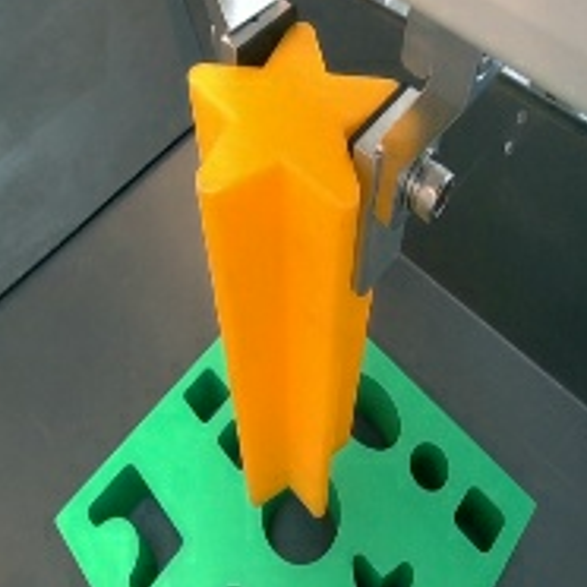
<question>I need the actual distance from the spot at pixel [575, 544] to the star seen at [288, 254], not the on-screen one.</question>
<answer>They're about 34.2 centimetres apart.</answer>
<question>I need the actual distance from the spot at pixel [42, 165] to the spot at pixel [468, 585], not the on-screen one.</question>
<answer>They're about 46.5 centimetres apart.</answer>
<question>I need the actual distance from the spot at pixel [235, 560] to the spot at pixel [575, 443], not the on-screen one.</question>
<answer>They're about 27.9 centimetres apart.</answer>
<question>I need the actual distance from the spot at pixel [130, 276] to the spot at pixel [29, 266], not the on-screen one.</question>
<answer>They're about 10.1 centimetres apart.</answer>
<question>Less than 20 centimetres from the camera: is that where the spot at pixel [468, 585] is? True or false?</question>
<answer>False.</answer>
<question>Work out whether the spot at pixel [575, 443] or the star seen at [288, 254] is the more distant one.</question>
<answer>the spot at pixel [575, 443]</answer>
